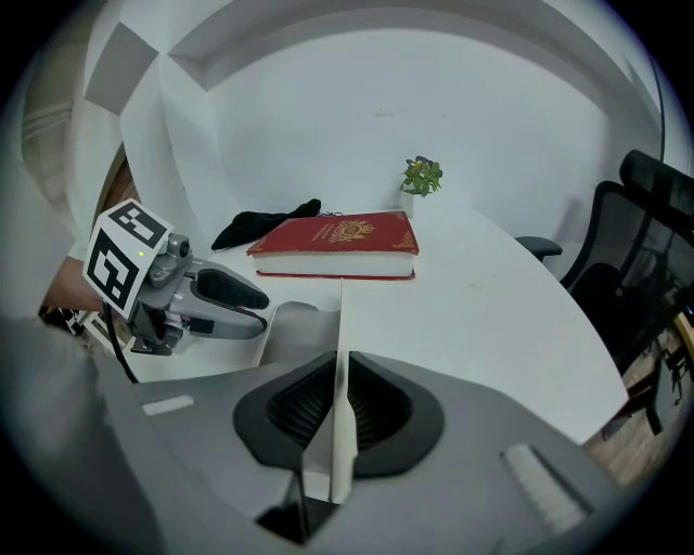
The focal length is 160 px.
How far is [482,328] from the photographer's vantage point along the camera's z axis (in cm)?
14.2

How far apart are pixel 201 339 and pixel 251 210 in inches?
20.84

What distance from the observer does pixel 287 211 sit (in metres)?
0.541

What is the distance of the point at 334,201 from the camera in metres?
0.503

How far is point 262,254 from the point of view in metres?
0.245

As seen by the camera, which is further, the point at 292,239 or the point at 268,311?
the point at 292,239

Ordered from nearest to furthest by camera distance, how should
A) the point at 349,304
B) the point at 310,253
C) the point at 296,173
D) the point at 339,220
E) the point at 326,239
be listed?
the point at 349,304
the point at 310,253
the point at 326,239
the point at 339,220
the point at 296,173

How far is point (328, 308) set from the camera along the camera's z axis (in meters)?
0.202

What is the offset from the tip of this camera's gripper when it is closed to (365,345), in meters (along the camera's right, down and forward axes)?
(0.027, 0.017, 0.048)

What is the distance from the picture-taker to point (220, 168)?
0.436 m

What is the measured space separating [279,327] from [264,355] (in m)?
0.038

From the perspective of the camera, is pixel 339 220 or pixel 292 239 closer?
pixel 292 239

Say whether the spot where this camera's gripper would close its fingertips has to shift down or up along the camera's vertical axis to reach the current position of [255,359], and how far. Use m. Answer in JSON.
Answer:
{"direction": "down", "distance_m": 0.039}

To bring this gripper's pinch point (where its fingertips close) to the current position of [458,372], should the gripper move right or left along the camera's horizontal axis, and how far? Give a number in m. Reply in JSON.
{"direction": "right", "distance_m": 0.106}

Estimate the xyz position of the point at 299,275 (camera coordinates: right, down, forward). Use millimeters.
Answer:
(-75, 2, 260)

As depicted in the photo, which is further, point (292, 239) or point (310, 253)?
point (292, 239)

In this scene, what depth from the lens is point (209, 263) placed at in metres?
0.173

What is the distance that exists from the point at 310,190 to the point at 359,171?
6.49 inches

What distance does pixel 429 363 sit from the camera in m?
0.128

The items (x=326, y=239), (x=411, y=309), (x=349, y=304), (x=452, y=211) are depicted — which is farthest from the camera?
(x=452, y=211)

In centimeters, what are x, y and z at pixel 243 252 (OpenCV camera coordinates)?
(-26.1, -5.7, 37.5)

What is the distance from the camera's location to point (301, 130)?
0.376m

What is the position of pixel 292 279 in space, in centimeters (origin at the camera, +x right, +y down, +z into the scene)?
(-8.8, 0.8, 26.1)

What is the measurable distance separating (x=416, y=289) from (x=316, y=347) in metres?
0.144

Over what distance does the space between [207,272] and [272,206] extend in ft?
1.495

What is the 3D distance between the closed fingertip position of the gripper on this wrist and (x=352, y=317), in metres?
0.080

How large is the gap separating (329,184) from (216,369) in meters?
0.519
